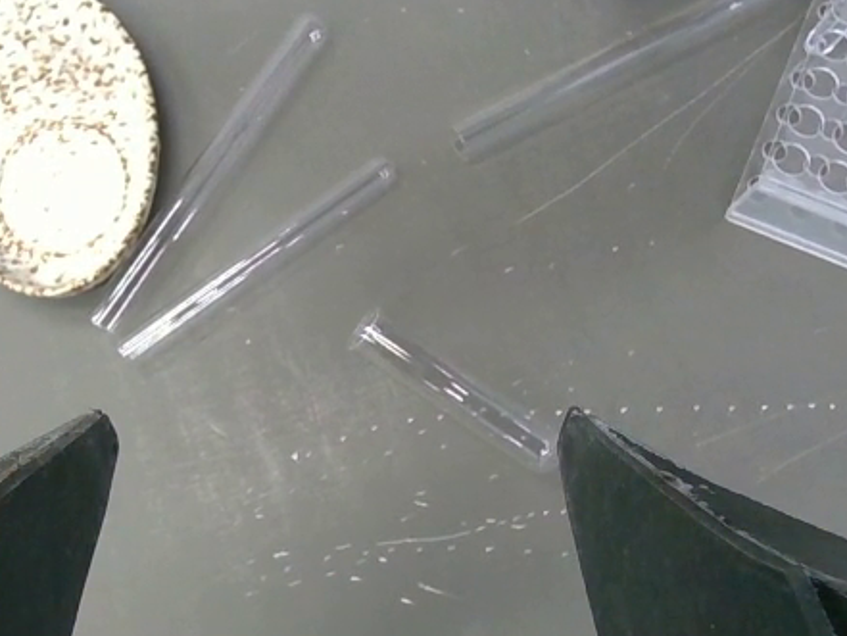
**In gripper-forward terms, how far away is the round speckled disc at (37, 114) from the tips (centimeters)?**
23.5

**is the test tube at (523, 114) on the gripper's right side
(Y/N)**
Y

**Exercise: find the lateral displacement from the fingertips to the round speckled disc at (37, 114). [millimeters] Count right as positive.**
-150

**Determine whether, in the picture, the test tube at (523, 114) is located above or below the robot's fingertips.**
above

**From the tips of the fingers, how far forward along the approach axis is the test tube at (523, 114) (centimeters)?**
22.3

